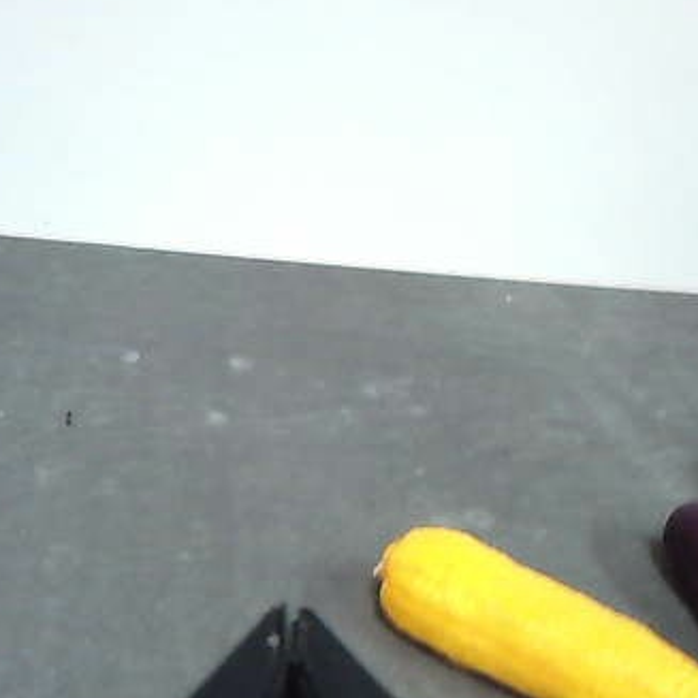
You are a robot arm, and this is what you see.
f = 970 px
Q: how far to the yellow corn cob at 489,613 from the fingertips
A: Approx. 0.232 m
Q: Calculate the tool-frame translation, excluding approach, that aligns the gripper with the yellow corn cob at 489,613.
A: 0.072 m right, 0.108 m down
